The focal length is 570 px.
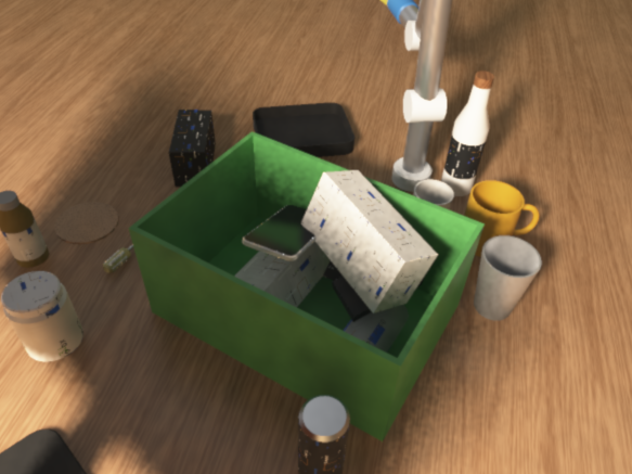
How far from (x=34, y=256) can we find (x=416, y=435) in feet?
2.055

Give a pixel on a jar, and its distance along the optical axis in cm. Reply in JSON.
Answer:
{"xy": [42, 316], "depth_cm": 71.7}

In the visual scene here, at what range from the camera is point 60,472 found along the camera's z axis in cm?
66.1

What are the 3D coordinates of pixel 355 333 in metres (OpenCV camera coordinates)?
(0.051, 0.126, 0.739)

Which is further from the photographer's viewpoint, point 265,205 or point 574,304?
point 265,205

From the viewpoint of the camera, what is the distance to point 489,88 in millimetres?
915

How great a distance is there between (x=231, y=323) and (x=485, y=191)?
48.6 cm

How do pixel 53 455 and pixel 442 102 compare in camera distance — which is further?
pixel 442 102

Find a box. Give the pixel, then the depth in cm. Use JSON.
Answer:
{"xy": [368, 240], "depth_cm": 70.9}

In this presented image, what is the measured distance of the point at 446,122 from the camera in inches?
48.56

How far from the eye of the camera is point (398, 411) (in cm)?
72.6

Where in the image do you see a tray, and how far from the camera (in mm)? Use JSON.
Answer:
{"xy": [307, 128], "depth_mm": 1191}

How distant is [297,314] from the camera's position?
632mm

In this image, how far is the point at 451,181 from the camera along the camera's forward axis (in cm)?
103.6

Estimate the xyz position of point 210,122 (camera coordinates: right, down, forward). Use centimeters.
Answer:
(-19.7, -21.6, 107.9)

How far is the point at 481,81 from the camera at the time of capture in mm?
906

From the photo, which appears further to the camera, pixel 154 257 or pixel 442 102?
pixel 442 102

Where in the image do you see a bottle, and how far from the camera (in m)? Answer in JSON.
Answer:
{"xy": [468, 138], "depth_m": 0.964}

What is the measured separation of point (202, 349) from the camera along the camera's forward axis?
2.612 ft

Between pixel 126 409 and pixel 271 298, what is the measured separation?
25.6 centimetres

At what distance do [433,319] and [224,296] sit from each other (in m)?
0.253
